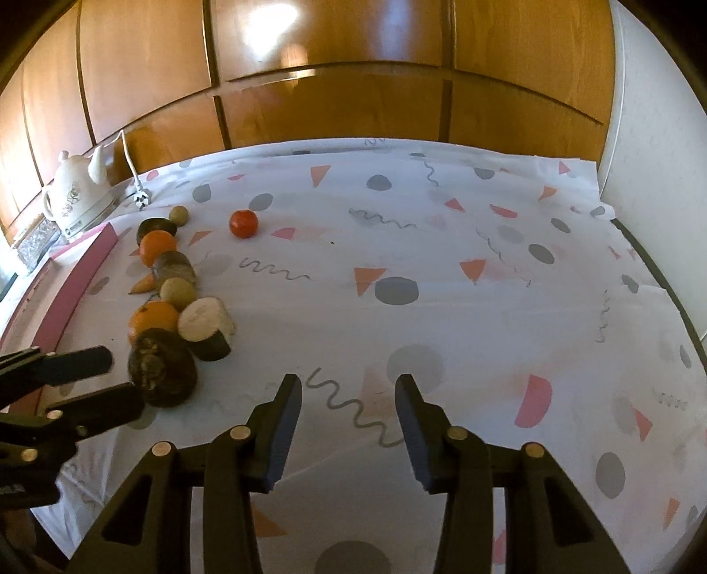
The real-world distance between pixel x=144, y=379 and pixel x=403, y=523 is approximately 14.7 cm.
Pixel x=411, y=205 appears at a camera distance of 26.9 cm.
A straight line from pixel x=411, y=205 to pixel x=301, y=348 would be 19.7 cm long.
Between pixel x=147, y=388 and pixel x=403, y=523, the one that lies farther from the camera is pixel x=147, y=388.
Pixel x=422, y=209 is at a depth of 26.6 cm.
